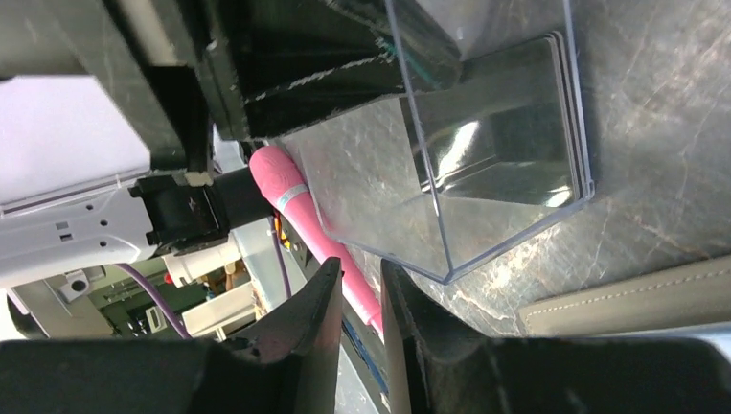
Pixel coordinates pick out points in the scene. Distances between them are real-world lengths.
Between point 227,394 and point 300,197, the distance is 13.8 inches.
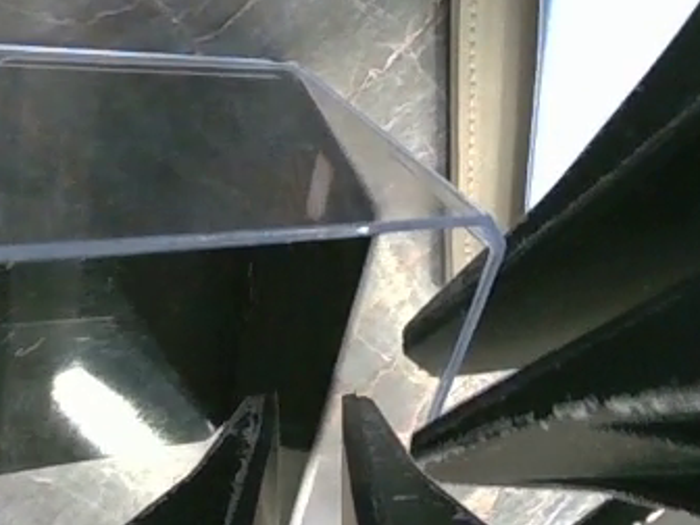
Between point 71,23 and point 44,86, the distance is 0.5 inches.
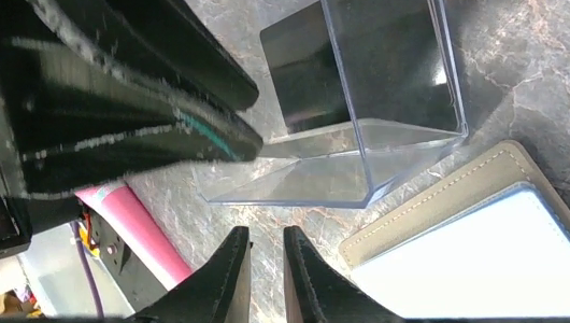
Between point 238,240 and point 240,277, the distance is 1.0 inches.
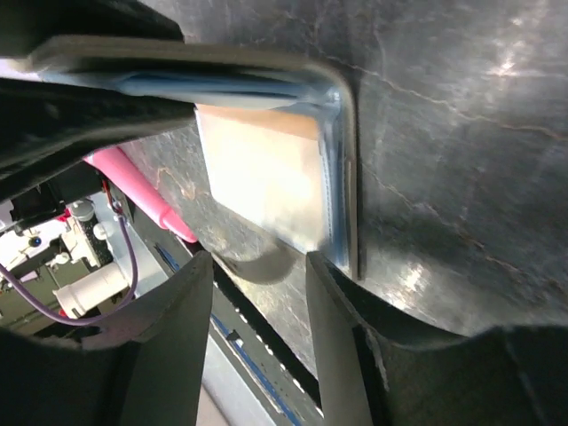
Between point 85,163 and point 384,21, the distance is 18.5 inches.
